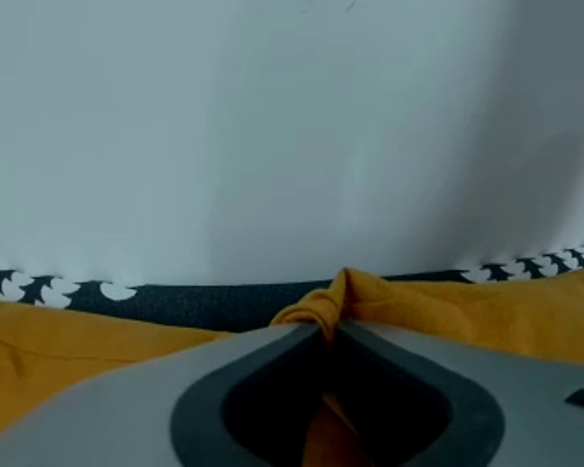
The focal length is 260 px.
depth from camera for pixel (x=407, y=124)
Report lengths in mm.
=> Estimated at 173 millimeters.
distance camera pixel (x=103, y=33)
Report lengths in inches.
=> Somewhere near 4.8 inches.
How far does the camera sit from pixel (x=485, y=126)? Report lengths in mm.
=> 175 millimeters, roughly.
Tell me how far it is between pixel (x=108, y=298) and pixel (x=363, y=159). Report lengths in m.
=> Roughly 0.260 meters.
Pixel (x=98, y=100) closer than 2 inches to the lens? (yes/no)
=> No.
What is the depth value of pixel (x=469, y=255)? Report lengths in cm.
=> Somewhere near 26.5 centimeters.
